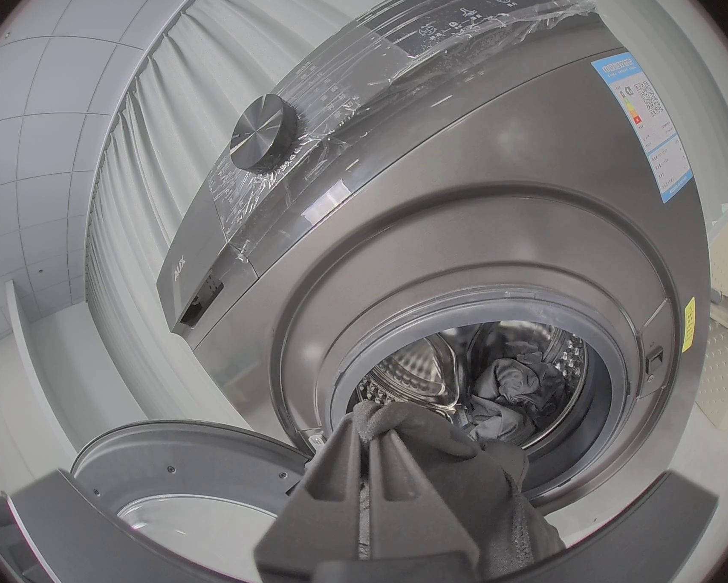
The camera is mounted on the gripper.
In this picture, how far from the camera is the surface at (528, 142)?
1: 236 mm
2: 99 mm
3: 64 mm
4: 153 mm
2
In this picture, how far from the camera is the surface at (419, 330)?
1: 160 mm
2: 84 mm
1
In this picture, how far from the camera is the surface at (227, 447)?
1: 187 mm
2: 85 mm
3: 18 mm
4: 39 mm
1
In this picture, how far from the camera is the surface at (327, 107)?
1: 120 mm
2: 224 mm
1
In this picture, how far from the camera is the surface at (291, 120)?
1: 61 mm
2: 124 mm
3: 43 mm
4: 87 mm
2
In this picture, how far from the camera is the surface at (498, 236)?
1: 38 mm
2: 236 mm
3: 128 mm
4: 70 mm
3
